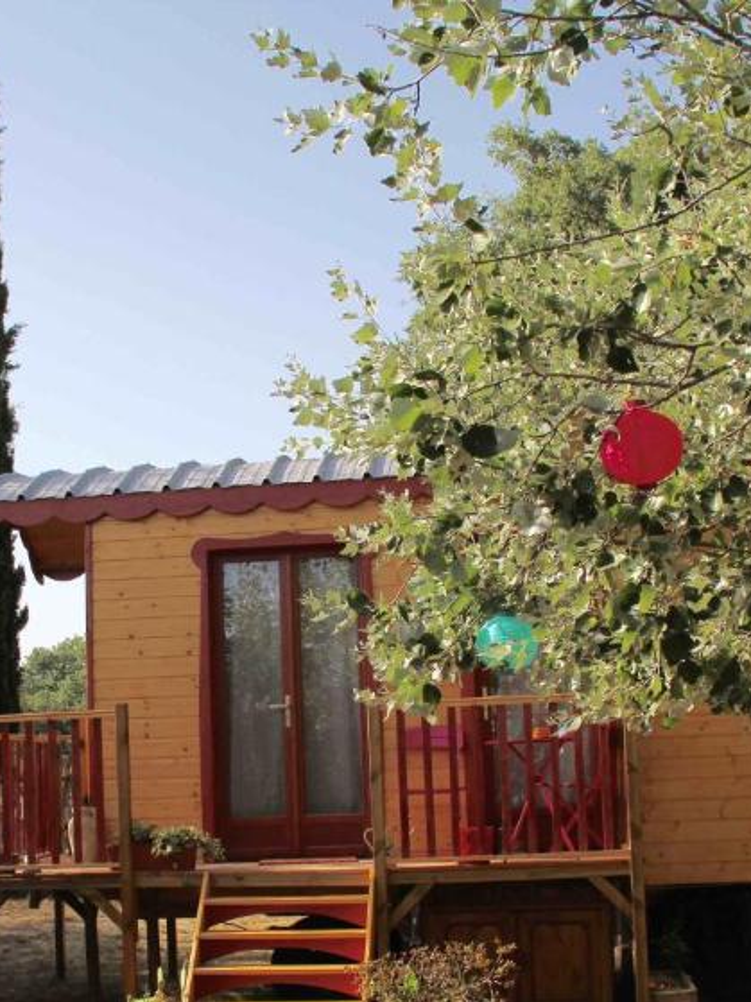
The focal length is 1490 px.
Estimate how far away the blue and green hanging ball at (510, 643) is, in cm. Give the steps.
Edges: (474, 646), (539, 646)
Actual size ≈ 18.9 cm
Size in the image = 539 - 474 = 65 px
Depth = focal length × actual size / size in the image = 1490 × 18.9 / 65 = 433.2 cm
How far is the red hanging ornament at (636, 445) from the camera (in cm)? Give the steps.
Edges: (641, 402), (641, 489)
Actual size ≈ 19.0 cm
Size in the image = 489 - 402 = 87 px
Depth = focal length × actual size / size in the image = 1490 × 19.0 / 87 = 325.4 cm
